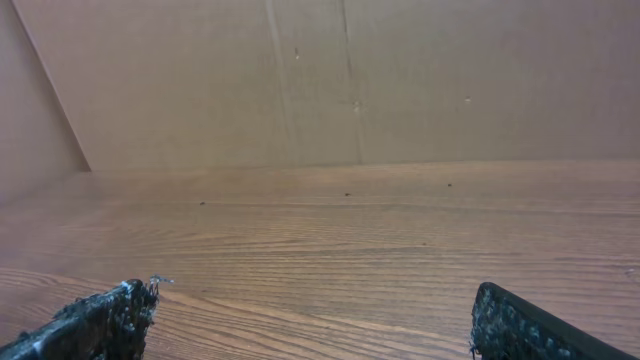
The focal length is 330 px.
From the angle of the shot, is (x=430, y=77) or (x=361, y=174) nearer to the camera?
(x=430, y=77)

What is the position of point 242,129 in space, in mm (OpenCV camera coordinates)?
(-166, -108, 720)

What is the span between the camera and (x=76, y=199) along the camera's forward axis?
769mm

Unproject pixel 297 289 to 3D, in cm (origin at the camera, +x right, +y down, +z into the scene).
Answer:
(-2.3, 12.6, 36.7)

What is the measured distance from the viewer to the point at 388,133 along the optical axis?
0.61 meters

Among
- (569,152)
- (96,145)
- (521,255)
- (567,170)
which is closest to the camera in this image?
(521,255)

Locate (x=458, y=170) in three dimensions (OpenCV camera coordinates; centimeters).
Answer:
(24.3, -1.3, 55.6)

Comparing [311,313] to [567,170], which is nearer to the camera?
[311,313]

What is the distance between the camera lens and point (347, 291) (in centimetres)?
35.2

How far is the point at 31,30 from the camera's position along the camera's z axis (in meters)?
0.80

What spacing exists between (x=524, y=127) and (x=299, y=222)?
402 millimetres

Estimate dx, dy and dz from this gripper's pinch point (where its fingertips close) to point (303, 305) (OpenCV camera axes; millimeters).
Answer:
(-15, 101, 250)

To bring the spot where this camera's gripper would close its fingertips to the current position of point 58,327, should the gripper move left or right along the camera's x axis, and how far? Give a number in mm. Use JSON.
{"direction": "left", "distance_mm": 52}

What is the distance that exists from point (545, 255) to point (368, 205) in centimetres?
23.4

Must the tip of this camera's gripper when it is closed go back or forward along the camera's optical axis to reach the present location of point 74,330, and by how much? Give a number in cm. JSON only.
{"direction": "back", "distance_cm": 3.0}

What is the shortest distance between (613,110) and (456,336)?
45.2 cm

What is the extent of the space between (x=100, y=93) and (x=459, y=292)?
0.91 m

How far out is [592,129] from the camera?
1.649 ft

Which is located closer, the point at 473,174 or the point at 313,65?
the point at 473,174

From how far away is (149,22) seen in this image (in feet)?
2.23

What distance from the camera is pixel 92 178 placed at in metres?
0.90

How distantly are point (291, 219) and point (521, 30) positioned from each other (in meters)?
0.45

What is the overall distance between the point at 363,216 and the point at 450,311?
0.650 feet

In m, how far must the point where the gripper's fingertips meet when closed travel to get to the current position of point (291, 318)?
0.26

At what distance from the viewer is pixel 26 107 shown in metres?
0.86

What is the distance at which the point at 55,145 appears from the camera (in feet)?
3.03

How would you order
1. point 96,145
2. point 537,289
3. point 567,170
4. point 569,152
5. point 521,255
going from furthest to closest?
point 96,145 → point 569,152 → point 567,170 → point 521,255 → point 537,289
